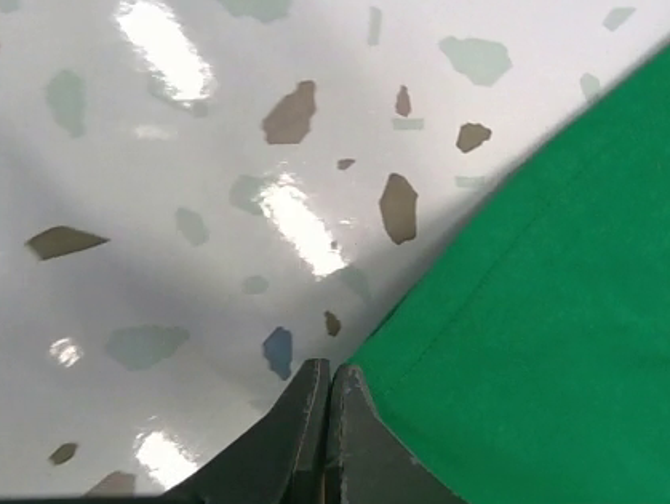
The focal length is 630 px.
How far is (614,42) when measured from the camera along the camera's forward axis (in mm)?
207

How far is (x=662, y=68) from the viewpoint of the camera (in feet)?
0.70

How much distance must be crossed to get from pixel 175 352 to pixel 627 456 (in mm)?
183

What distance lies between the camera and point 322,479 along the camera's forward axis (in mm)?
86

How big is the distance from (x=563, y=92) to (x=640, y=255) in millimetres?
72

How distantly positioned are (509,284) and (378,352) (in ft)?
0.17

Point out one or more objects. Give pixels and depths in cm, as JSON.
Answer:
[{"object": "green t-shirt", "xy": [643, 301], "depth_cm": 23.2}]

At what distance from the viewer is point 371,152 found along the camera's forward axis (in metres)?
0.18

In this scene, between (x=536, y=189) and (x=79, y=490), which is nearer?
(x=79, y=490)

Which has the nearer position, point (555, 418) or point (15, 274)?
point (15, 274)

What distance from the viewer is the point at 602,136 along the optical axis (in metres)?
0.21

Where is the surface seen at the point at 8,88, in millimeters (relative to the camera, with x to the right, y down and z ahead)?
(-79, -40, 156)

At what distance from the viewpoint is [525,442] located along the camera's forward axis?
22.5 cm

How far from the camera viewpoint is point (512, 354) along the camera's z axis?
0.22 m

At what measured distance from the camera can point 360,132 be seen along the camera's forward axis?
0.18 meters

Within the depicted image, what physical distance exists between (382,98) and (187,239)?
2.73 inches

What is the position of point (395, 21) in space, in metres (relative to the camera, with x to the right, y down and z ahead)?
(0.018, -0.067, 0.183)

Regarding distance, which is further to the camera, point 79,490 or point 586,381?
point 586,381
